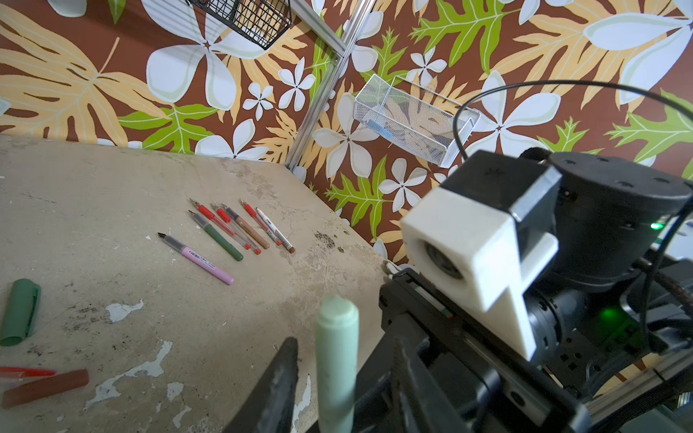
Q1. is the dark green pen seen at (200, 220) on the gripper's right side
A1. no

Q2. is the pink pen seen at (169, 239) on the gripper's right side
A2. no

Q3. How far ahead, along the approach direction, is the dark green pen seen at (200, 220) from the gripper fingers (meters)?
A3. About 0.293 m, forward only.

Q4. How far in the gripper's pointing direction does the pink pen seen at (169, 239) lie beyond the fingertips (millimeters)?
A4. About 227 mm, forward only.

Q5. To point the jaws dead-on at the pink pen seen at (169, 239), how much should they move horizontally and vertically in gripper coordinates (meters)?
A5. Move 0.246 m left and 0.096 m down.

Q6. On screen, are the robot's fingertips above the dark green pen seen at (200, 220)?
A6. No.

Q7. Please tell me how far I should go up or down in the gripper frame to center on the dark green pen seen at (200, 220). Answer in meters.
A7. Shift 0.103 m down.

